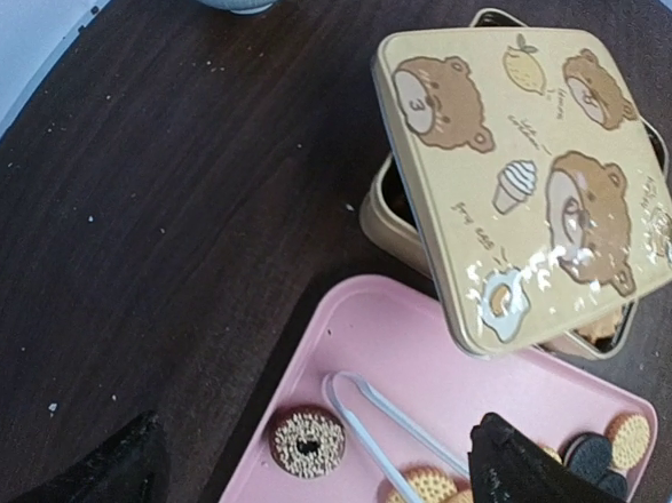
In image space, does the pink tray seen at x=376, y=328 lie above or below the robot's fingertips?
The pink tray seen at x=376, y=328 appears above the robot's fingertips in the shot.
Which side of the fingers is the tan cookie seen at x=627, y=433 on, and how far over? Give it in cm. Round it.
24 cm right, more or less.
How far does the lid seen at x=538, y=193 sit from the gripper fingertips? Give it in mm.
Close to 167 mm.
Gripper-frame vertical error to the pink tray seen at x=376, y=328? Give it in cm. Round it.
It's 6 cm down.
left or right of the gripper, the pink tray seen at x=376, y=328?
Right, that's it.
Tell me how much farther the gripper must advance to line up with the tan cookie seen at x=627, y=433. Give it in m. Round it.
Something like 0.06 m.
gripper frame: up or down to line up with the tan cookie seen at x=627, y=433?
It's down in the gripper's frame.
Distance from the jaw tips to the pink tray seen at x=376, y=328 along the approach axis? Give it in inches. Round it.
5 in ahead.
